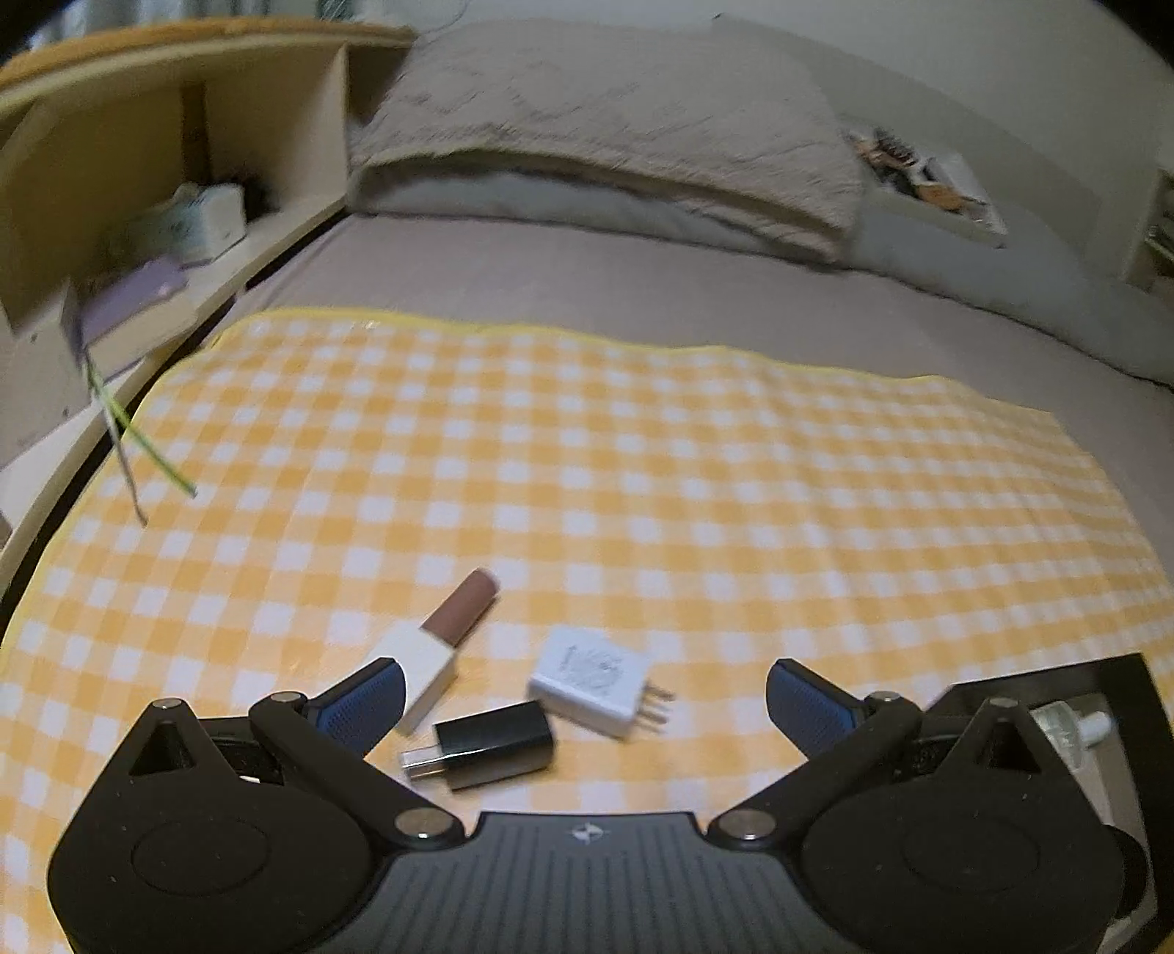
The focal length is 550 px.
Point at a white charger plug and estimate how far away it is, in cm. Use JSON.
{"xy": [591, 681], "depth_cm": 22.5}
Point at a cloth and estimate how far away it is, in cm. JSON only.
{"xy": [660, 478], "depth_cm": 35.5}
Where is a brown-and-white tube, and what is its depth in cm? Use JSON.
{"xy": [444, 631], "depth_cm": 23.8}
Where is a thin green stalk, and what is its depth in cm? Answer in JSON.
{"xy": [139, 441], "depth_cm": 28.5}
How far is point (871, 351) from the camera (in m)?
0.537
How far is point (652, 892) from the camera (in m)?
0.050
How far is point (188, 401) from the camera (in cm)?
31.9
